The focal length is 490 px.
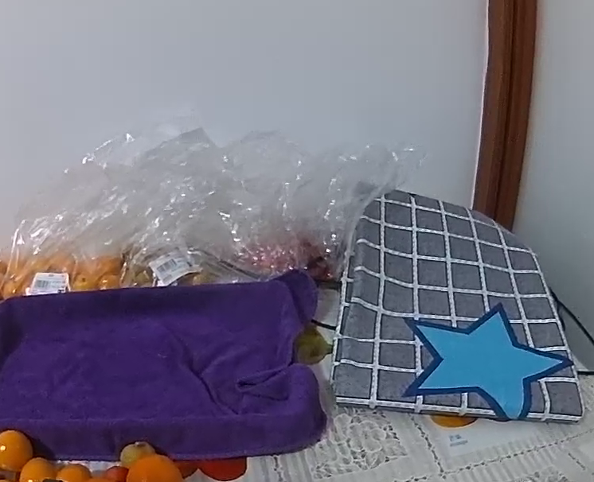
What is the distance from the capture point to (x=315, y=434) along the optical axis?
14.38 inches

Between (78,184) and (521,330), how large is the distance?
0.551 meters

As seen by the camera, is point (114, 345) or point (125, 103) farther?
point (125, 103)

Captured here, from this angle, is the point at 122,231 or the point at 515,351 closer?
the point at 515,351

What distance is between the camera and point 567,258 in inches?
24.20

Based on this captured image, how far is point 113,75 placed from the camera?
590mm

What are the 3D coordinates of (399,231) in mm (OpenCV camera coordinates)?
(120, -13, 572)

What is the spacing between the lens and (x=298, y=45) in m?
0.632

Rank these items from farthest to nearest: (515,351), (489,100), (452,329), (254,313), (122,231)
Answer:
1. (489,100)
2. (122,231)
3. (254,313)
4. (452,329)
5. (515,351)

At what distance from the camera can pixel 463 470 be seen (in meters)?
0.335

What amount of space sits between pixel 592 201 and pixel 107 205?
0.627 meters

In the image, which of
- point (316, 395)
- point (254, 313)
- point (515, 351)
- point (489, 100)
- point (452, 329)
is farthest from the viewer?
point (489, 100)

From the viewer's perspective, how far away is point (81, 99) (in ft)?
1.937

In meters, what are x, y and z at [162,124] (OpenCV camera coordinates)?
(-0.177, -0.161, 0.629)

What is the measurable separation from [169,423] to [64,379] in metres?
0.155

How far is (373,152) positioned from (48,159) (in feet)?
1.400

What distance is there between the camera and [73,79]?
1.896 ft

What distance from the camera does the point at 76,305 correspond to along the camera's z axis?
0.504 metres

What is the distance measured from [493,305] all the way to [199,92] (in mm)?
448

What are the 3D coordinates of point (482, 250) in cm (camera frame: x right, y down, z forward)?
(22.2, 0.5, 56.0)

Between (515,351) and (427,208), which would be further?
(427,208)

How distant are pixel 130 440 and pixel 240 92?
1.531 ft

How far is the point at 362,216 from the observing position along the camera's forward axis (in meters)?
0.574
